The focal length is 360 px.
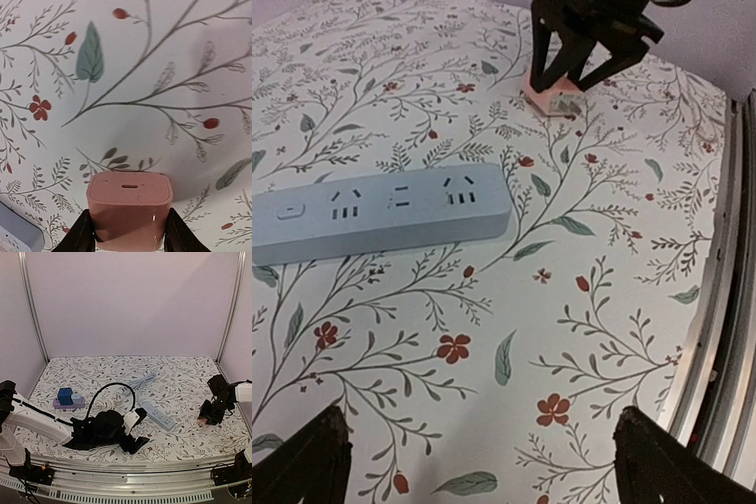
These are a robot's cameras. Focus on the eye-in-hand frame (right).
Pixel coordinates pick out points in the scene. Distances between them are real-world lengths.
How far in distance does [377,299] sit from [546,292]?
100 mm

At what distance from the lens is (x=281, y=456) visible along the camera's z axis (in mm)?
60

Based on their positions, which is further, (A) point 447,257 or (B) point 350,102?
(B) point 350,102

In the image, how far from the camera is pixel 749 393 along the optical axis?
0.184 meters

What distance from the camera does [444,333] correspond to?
19.1cm

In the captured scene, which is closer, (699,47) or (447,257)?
(447,257)

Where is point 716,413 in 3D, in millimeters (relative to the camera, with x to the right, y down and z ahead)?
(135, 101, 184)

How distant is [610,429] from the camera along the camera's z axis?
0.171 metres

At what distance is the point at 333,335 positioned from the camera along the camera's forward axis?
0.182m

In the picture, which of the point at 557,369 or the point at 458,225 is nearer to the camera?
the point at 557,369

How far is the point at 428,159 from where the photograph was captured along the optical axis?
0.263 meters

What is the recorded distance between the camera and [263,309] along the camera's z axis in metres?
0.183

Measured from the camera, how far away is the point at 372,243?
203 millimetres

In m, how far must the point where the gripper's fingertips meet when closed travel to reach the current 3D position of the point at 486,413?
0.083

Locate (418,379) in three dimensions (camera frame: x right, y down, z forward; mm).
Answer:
(-44, 67, 176)

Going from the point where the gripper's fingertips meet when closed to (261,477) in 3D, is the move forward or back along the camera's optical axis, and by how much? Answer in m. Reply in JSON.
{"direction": "back", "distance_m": 0.041}

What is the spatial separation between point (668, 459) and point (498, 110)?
0.300 m

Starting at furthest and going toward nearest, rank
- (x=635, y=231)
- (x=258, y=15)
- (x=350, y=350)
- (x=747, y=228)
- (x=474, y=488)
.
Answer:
1. (x=258, y=15)
2. (x=747, y=228)
3. (x=635, y=231)
4. (x=350, y=350)
5. (x=474, y=488)

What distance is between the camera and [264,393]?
15.7cm

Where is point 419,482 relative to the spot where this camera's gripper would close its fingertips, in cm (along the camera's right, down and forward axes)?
(-3.4, 6.1, 5.4)

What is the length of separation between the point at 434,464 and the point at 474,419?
3.1 centimetres

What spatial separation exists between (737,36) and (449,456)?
0.604 m

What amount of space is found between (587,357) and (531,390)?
0.121 ft

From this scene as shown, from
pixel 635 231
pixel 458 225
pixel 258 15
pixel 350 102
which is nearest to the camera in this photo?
pixel 458 225

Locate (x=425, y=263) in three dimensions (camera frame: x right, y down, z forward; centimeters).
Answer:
(-4.8, 0.7, 21.4)

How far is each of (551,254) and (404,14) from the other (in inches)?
17.23

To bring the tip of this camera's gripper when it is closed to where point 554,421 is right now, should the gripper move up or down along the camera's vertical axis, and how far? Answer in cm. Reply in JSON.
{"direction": "down", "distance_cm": 3.7}
